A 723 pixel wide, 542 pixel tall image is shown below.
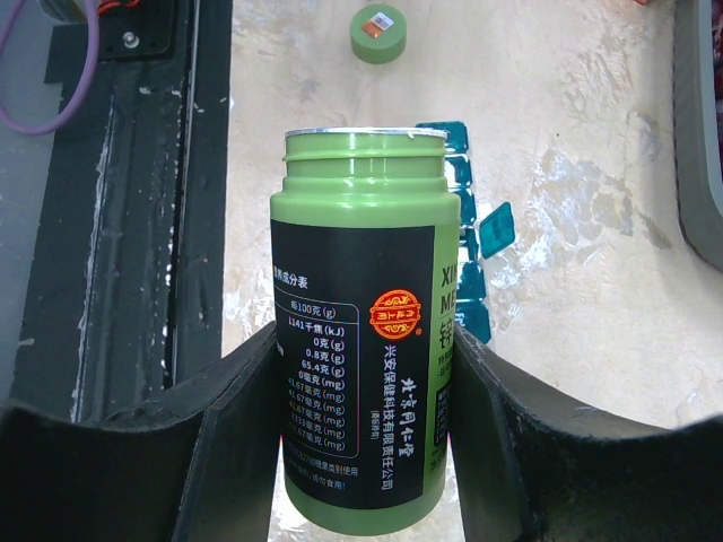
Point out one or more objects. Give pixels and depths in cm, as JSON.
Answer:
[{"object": "uncapped green pill bottle", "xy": [362, 326], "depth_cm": 10.0}]

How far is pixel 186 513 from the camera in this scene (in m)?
0.066

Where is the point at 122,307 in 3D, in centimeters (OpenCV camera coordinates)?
(-18.7, 2.3, 33.3)

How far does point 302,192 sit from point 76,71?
421 millimetres

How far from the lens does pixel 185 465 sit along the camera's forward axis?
0.200ft

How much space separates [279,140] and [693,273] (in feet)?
1.100

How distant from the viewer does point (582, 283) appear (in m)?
0.323

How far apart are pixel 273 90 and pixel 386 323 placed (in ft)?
1.141

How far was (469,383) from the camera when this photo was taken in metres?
0.109

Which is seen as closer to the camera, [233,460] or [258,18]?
[233,460]

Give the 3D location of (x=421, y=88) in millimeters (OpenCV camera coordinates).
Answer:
(44, -162, 379)

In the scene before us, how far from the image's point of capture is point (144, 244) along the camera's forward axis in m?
0.348

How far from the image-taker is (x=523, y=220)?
33.9 centimetres

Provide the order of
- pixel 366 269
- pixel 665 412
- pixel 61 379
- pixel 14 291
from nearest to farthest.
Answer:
pixel 366 269 → pixel 665 412 → pixel 61 379 → pixel 14 291

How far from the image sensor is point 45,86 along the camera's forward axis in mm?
395

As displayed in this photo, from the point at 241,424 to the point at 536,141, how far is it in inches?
13.52

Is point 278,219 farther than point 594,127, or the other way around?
point 594,127

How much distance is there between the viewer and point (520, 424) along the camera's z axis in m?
0.075
